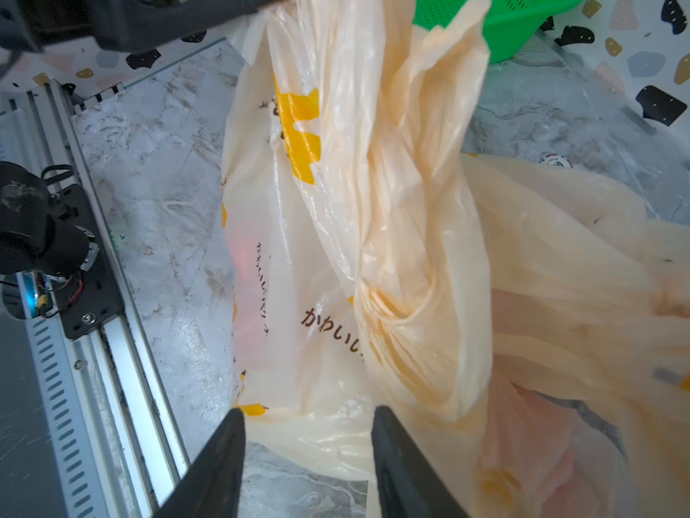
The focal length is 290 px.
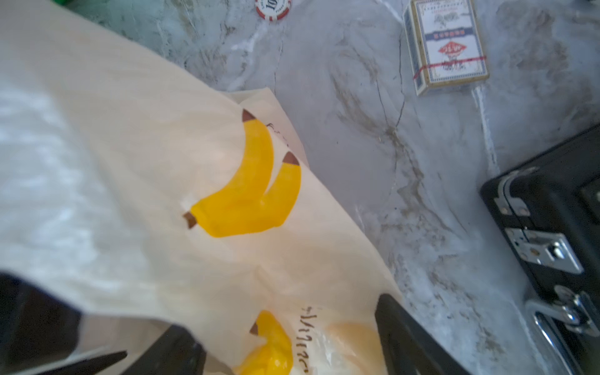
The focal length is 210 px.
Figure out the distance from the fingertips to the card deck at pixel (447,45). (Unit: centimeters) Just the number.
25.2
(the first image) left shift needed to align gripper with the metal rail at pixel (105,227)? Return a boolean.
true
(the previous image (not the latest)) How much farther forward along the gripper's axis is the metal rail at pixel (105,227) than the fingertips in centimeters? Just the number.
31.7
